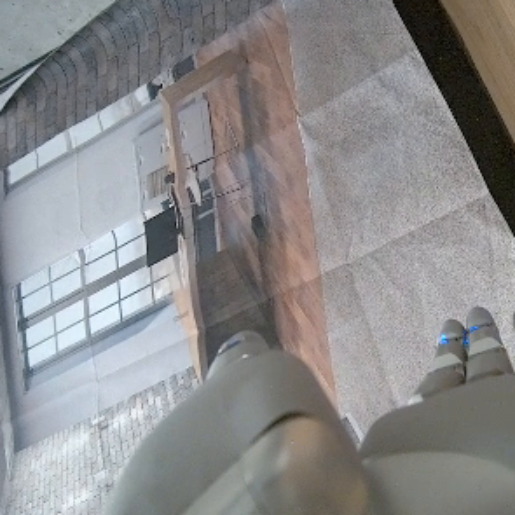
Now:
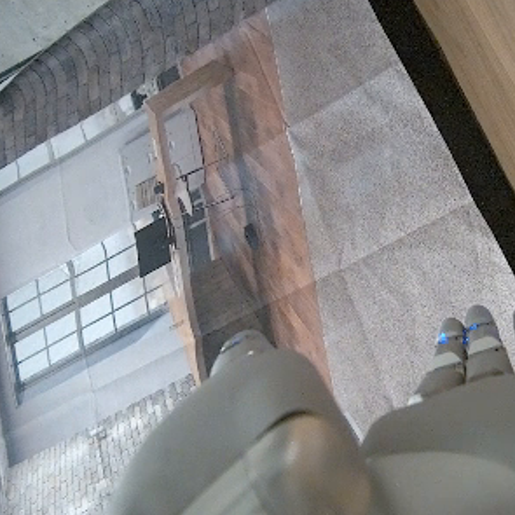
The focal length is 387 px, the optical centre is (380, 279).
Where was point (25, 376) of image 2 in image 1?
[33, 362]
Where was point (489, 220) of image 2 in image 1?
[506, 214]
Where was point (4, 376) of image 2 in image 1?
[14, 361]
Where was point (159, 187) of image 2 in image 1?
[170, 177]
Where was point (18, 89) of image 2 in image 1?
[41, 80]
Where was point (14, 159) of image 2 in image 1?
[34, 149]
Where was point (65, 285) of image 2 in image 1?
[76, 273]
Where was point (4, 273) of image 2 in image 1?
[19, 259]
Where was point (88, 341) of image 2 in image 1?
[94, 329]
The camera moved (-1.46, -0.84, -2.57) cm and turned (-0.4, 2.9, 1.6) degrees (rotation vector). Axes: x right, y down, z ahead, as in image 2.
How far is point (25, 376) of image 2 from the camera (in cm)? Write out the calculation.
Same point in image 1: (33, 362)
Lens distortion: small, but non-square pixels can throw off triangulation
Estimated depth ≈ 59.9 cm
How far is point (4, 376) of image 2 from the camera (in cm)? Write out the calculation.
Same point in image 1: (14, 361)
Lens distortion: small, but non-square pixels can throw off triangulation
Estimated depth ≈ 60.8 cm
